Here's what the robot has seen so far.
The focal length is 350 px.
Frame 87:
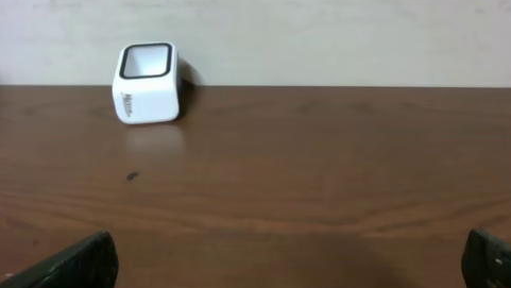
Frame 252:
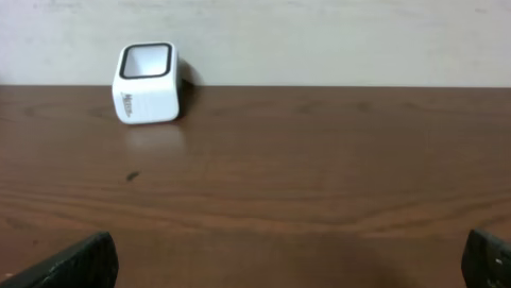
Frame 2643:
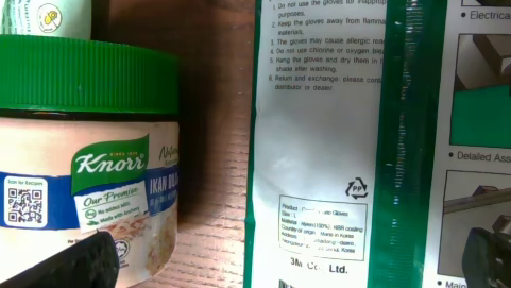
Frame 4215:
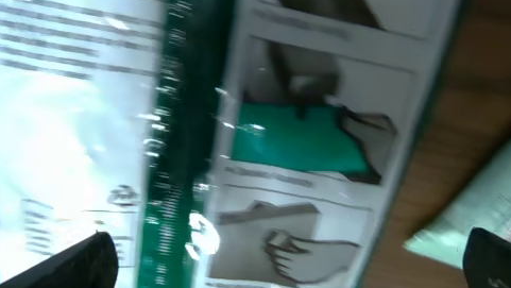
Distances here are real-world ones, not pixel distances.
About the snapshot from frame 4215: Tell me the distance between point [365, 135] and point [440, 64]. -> around 34 millimeters
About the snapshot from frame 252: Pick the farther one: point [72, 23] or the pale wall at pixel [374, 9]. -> point [72, 23]
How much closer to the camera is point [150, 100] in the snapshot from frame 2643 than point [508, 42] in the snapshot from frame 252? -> 400 millimeters
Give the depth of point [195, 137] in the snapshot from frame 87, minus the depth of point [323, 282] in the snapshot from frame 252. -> 205 millimeters
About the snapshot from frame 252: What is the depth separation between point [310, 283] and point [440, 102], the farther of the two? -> around 250 millimeters
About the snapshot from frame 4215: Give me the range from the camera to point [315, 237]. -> around 136 millimeters
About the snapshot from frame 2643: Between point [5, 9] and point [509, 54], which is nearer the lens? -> point [509, 54]
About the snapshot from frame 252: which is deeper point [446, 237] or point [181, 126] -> point [181, 126]
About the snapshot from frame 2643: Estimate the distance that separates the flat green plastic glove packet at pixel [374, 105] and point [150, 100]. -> around 79 millimeters
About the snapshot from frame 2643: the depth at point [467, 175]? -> around 115 millimeters
